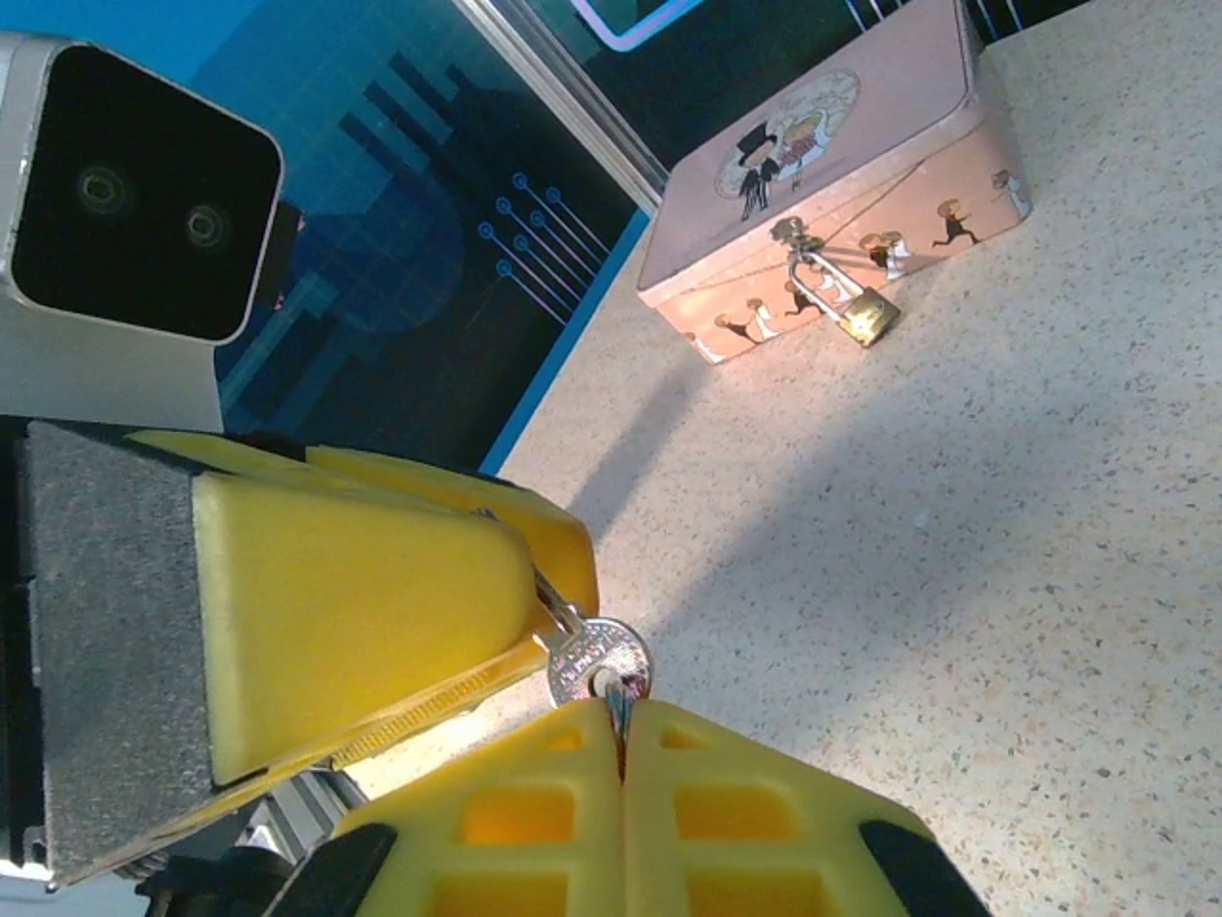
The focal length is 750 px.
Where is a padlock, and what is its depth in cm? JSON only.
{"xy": [871, 314], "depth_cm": 45.7}
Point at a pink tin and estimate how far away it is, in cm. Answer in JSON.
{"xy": [888, 148], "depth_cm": 41.7}
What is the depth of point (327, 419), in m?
0.723
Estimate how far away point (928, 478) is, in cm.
37.9
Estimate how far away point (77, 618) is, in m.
0.091
